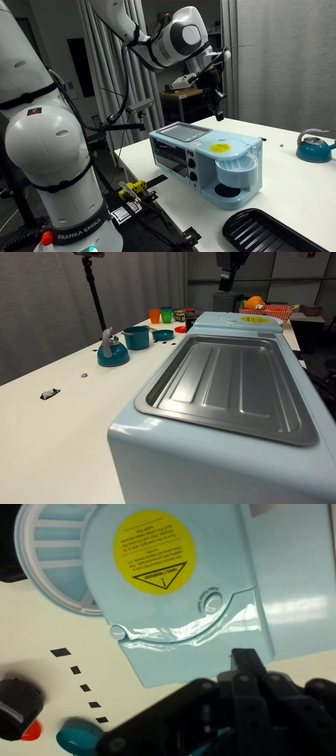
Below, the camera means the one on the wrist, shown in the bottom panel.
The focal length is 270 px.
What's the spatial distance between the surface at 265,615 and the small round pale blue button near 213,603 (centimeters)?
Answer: Straight line: 4.7 centimetres.
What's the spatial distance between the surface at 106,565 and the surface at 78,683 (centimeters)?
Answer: Straight line: 44.3 centimetres.
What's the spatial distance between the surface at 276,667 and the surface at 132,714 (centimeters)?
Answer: Straight line: 35.1 centimetres.
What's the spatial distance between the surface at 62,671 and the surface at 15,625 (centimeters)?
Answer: Straight line: 13.0 centimetres.
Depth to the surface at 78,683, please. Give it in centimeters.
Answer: Roughly 60.9 centimetres.
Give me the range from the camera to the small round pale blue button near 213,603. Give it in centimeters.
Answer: The small round pale blue button near 213,603 sits about 22.2 centimetres away.
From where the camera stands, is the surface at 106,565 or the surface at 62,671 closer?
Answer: The nearer one is the surface at 106,565.
